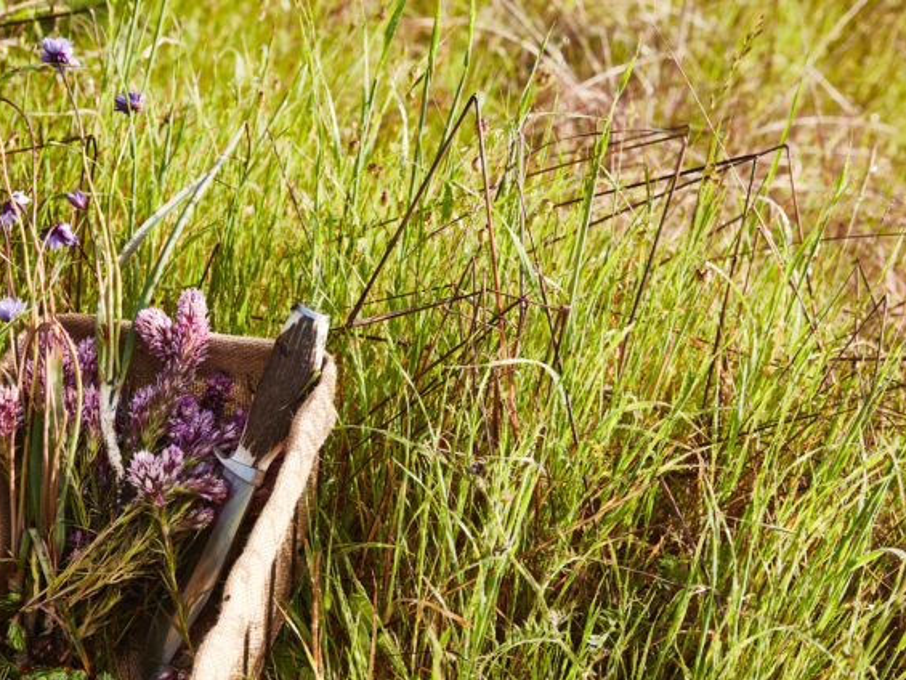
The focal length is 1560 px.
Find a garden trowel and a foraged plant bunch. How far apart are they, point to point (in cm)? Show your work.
Garden trowel: pixel (246, 470), depth ≈ 102.2 cm
Foraged plant bunch: pixel (92, 417), depth ≈ 103.3 cm
Gap across the image ≈ 10.9 cm
Depth gap = 103.3 - 102.2 = 1.1 cm
Total distance = √(gap across the image² + depth gap²) = √(10.9² + 1.1²) = 11.0 cm
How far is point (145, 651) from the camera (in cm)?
104.1
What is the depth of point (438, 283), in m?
1.141
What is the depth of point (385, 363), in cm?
113.5
